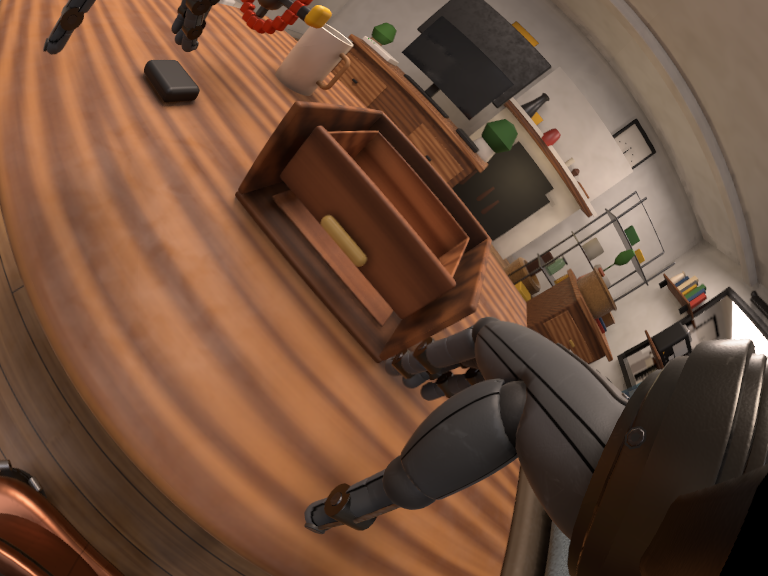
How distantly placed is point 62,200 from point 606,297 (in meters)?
2.766

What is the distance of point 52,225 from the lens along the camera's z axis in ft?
0.428

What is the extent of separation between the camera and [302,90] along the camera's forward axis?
1.622 ft

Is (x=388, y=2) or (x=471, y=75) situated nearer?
(x=471, y=75)

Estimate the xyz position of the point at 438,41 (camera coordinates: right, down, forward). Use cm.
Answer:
(45.4, -205.2, 202.1)

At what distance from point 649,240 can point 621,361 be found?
185.9cm

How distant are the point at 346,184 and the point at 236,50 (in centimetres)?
47.5

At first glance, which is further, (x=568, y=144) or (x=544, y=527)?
(x=568, y=144)

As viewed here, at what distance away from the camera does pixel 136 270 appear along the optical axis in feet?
0.573

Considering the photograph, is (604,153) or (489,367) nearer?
(489,367)

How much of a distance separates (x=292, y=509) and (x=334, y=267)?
8.65 inches

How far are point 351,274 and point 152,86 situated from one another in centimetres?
34.5

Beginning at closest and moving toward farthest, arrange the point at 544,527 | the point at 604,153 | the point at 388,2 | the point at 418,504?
1. the point at 418,504
2. the point at 544,527
3. the point at 604,153
4. the point at 388,2

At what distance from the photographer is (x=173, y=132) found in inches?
9.86

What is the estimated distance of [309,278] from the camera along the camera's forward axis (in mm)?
285

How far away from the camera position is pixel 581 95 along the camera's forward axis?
2710 mm

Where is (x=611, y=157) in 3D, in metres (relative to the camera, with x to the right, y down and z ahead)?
(2.772, -1.590, 2.887)

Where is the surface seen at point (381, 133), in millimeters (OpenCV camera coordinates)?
(-3, -195, 363)

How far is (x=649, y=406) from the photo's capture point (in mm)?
36

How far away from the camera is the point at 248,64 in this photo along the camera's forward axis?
0.430 m

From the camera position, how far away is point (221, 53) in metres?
0.388

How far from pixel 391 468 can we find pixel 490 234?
4130 mm

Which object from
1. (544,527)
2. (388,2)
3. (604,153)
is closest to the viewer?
(544,527)
